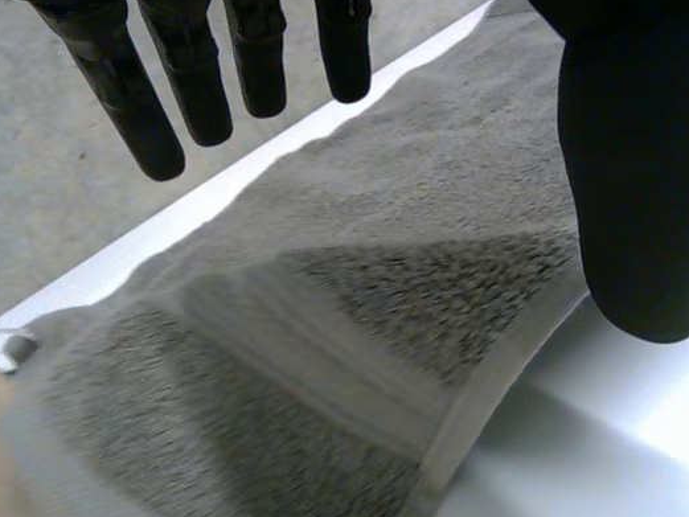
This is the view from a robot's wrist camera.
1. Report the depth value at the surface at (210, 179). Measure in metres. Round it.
about 0.66 metres
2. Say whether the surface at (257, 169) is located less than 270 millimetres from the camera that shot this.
no
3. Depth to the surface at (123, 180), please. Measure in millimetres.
about 626 millimetres
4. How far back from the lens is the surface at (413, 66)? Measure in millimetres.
about 677 millimetres
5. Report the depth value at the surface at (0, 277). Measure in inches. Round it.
about 23 inches
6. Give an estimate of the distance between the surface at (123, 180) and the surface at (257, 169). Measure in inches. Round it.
about 6 inches
